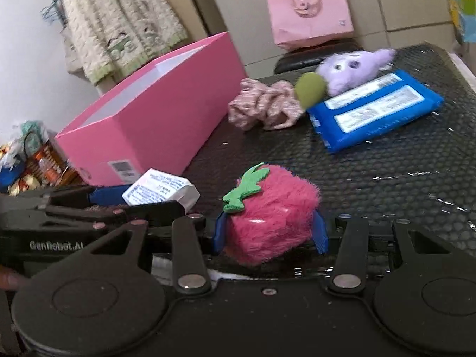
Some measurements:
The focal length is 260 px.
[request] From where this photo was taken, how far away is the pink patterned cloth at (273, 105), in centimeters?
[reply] 29.7 cm.
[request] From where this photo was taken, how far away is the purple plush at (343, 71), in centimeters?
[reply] 30.3 cm.
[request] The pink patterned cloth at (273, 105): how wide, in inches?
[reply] 2.1 in.
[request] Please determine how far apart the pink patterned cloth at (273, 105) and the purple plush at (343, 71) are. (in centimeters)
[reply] 9.7 cm.
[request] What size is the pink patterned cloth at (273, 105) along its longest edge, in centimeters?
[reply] 8.1 cm.
